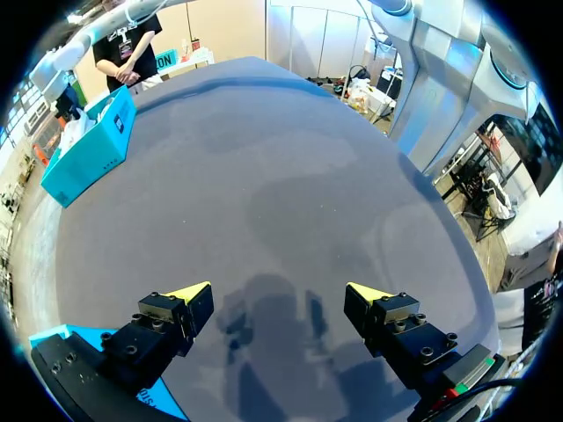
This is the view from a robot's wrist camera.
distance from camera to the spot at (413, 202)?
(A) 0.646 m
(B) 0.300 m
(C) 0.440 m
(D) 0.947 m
(B) 0.300 m
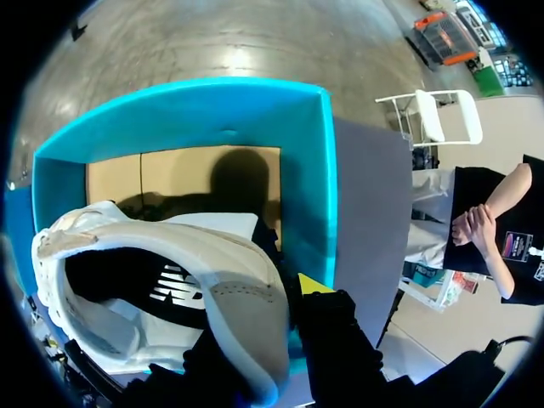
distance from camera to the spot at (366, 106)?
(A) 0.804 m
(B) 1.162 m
(B) 1.162 m
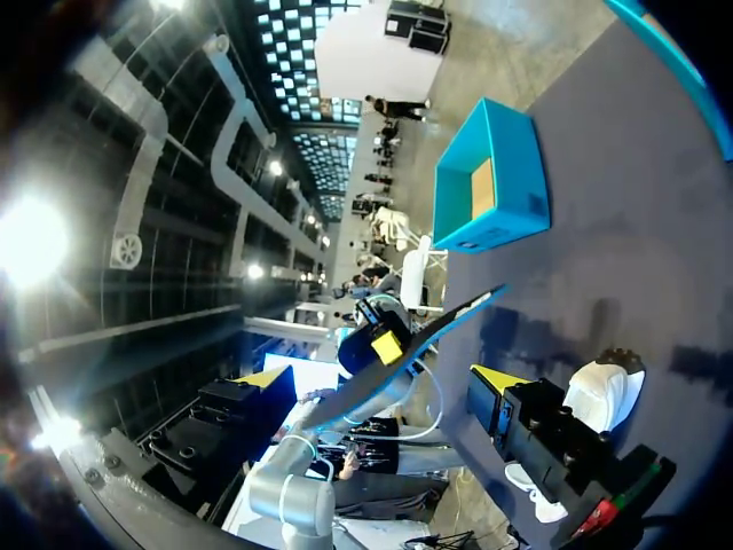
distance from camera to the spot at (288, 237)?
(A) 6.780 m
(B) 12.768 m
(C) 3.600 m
(A) 6.780 m
